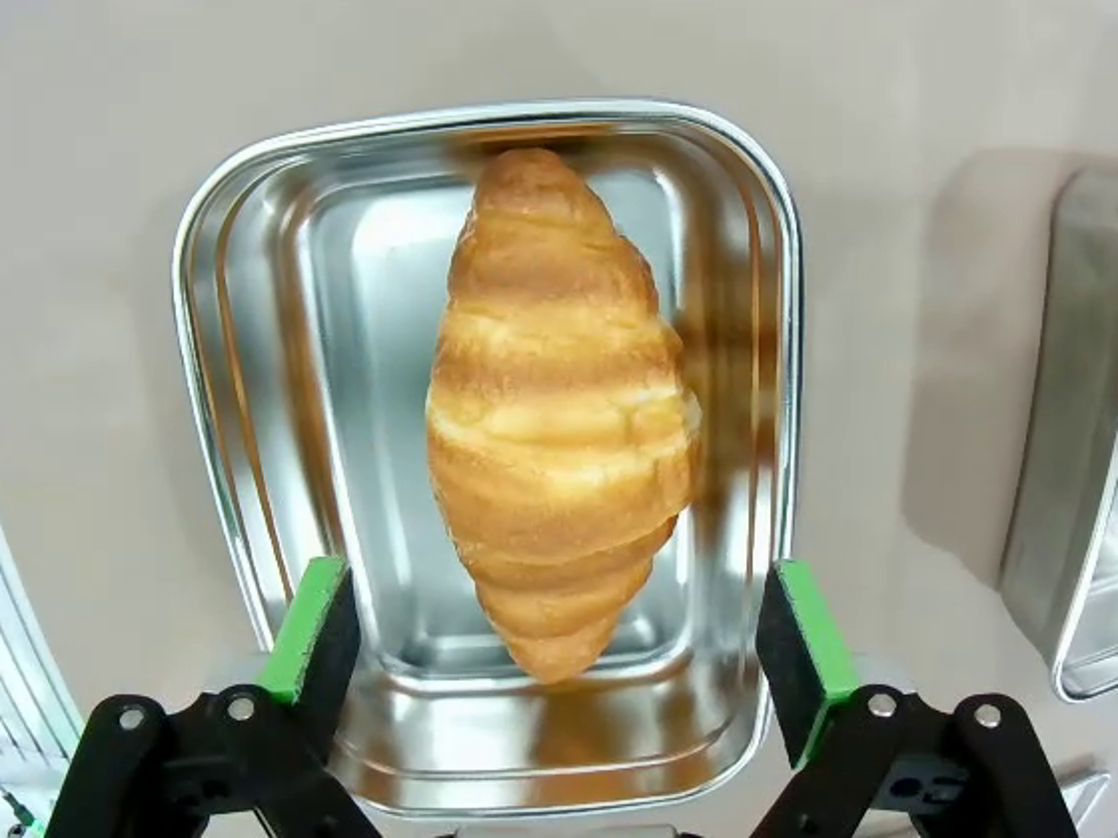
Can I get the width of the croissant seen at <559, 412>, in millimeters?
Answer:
62
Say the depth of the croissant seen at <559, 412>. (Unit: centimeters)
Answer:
15.1
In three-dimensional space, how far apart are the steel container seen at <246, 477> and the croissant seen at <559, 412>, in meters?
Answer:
0.075
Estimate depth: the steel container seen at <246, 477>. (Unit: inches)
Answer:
6.1
